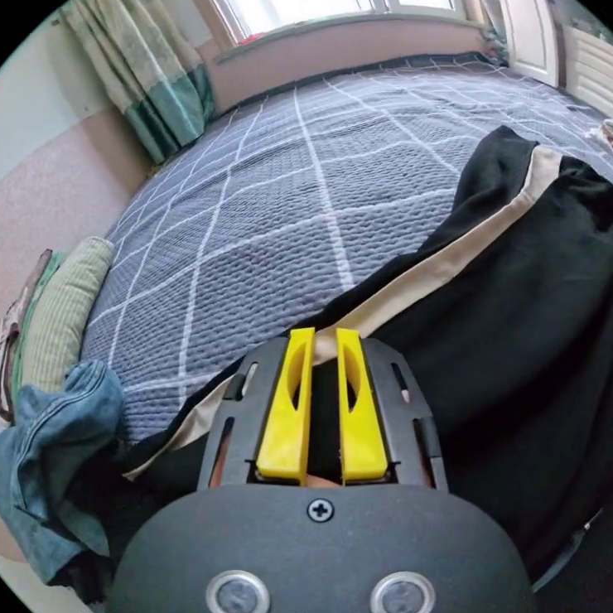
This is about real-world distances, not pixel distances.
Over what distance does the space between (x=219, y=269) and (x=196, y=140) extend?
1316mm

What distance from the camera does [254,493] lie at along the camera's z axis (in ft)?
0.15

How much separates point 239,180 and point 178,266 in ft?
0.78

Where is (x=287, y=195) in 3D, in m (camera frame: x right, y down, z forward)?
(-0.032, -0.171, 0.341)

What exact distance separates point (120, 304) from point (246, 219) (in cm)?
31.1

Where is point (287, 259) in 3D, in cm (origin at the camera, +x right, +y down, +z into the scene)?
(-2.1, -5.3, 26.3)

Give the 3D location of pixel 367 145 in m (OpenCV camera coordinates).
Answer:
(0.109, -0.310, 0.379)

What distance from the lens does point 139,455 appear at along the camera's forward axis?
16.2cm

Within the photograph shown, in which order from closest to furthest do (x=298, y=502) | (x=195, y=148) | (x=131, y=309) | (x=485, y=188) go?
(x=298, y=502) → (x=485, y=188) → (x=131, y=309) → (x=195, y=148)

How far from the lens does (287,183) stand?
367 mm

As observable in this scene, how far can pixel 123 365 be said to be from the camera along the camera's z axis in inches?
11.59

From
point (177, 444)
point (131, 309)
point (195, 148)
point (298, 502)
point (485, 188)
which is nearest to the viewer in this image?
point (298, 502)

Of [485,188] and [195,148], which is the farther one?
[195,148]

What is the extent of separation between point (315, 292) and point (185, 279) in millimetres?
219

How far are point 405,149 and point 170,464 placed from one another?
532 mm

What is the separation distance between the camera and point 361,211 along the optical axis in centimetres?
27.2

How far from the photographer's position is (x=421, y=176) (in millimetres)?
282

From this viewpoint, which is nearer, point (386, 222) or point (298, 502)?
point (298, 502)

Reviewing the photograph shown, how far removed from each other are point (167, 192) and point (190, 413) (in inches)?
30.78

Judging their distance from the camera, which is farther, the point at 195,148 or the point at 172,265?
the point at 195,148

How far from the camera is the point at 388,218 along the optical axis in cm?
25.5

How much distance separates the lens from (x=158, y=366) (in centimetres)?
25.9

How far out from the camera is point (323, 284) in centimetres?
22.6
